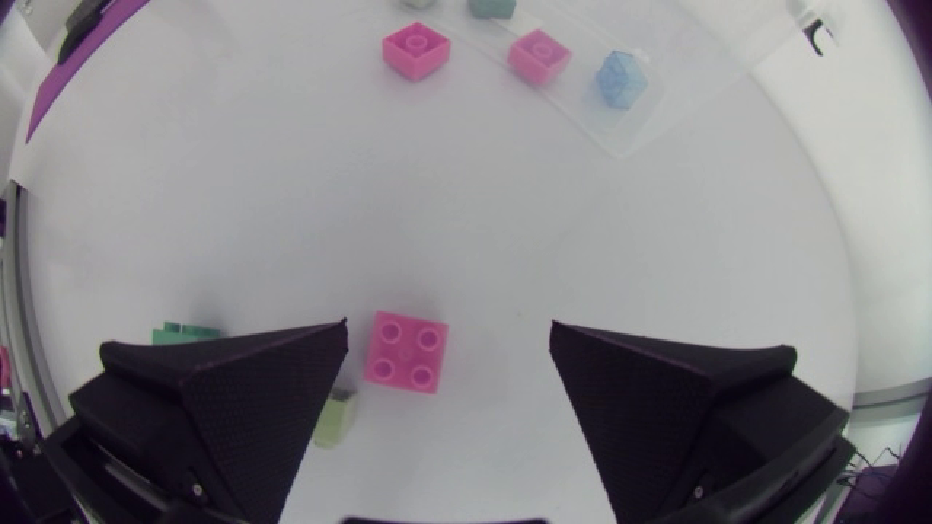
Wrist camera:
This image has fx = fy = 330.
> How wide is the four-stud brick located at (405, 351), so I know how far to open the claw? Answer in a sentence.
To fit around the four-stud brick located at (405, 351), the fingers should spread 3.1cm.
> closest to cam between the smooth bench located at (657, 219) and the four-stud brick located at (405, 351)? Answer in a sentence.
Comparing how far the smooth bench located at (657, 219) and the four-stud brick located at (405, 351) are from the camera, the nearer is the four-stud brick.
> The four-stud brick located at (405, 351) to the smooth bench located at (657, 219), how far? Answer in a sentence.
Between the four-stud brick located at (405, 351) and the smooth bench located at (657, 219), the distance is 17.7cm.
